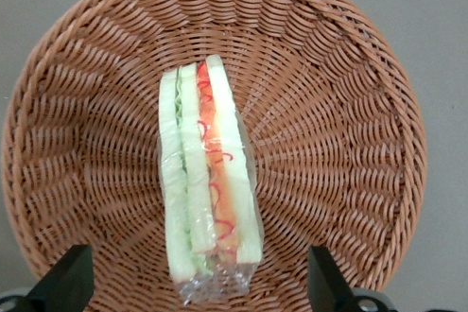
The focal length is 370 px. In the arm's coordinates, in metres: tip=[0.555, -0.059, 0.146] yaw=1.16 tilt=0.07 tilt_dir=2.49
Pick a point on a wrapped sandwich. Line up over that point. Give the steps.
Wrapped sandwich: pixel (208, 182)
Where the gripper would land: (205, 234)
Error right in the image ≈ 0.001 m
Error up in the image ≈ 0.022 m
Image right, in the arm's axes = (cos(yaw), sin(yaw)) = (cos(1.16), sin(1.16)) = (0.399, 0.917)
Image up, in the arm's axes = (-sin(yaw), cos(yaw)) = (-0.917, 0.399)
Move = error right × image right + error up × image up = 0.001 × (0.399, 0.917) + 0.022 × (-0.917, 0.399) = (-0.020, 0.010) m
New position = tip + move = (0.555, -0.059) + (-0.020, 0.010) = (0.535, -0.049) m
Length of the move = √((-0.020)² + 0.010²) = 0.022 m
Lined up before moving (within 0.02 m)? 0.022 ≥ 0.02, so no
